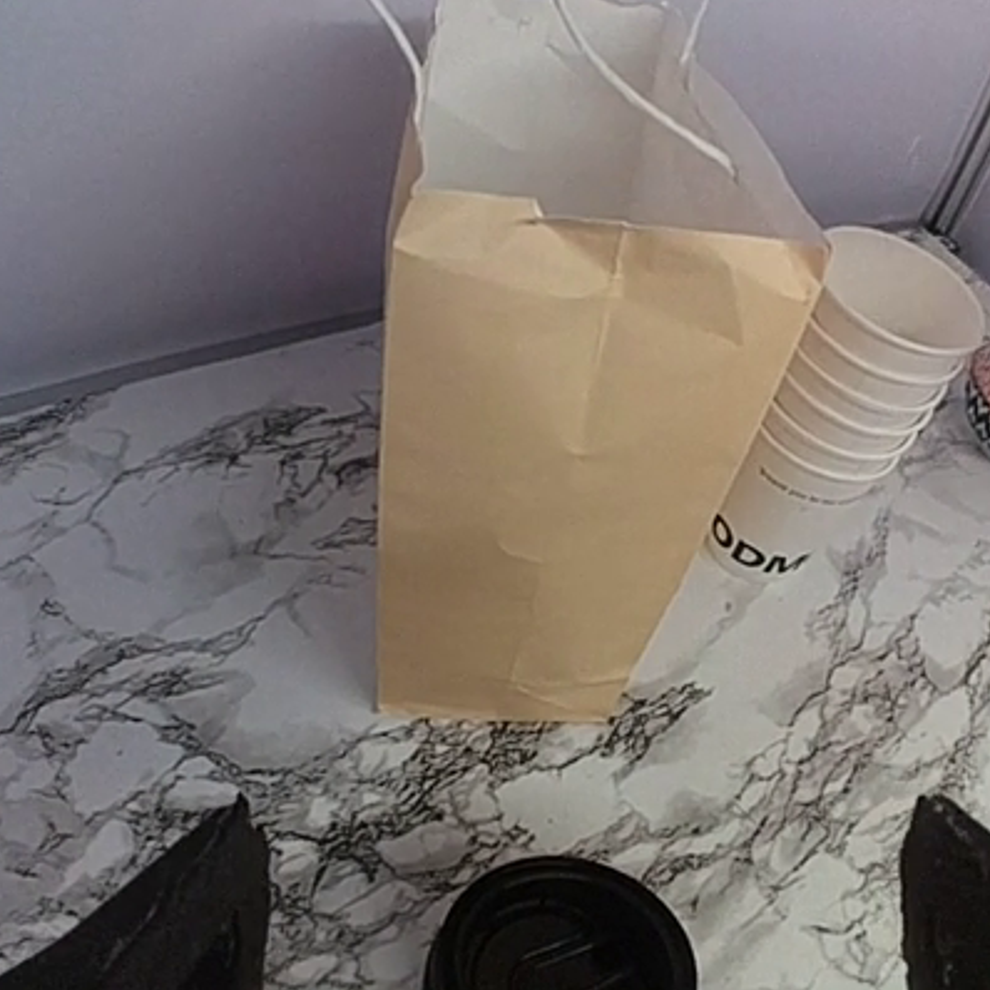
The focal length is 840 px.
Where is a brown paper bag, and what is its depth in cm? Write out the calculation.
Location: (605, 257)
Edges: (386, 292), (809, 306)
Span in the image = √((809 - 386)² + (306 - 292)²) = 423 px
Real span ≈ 11.0 cm
Distance = focal length · real span / span in the image = 840 · 11.0 / 423 = 21.8 cm
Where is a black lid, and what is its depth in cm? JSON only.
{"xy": [545, 929], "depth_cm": 26.7}
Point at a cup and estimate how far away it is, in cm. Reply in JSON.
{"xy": [784, 516], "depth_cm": 41.9}
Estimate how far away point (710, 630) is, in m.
0.441
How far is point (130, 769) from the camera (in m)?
0.323
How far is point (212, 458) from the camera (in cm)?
45.4
